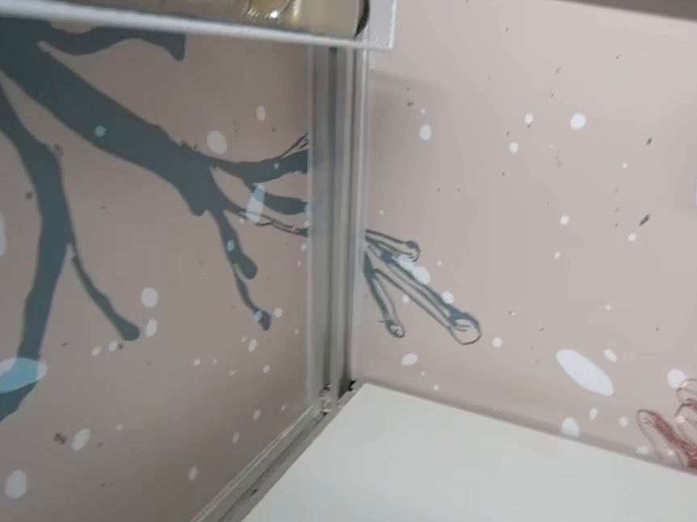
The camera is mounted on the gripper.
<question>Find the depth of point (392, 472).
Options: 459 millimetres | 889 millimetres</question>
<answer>459 millimetres</answer>
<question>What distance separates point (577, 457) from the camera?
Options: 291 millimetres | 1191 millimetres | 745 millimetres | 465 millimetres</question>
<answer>465 millimetres</answer>
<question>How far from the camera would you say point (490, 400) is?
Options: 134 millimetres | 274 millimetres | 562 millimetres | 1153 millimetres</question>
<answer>562 millimetres</answer>
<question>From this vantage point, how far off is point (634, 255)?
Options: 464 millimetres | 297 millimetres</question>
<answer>464 millimetres</answer>
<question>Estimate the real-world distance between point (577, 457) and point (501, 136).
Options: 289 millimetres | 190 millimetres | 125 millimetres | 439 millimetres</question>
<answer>289 millimetres</answer>
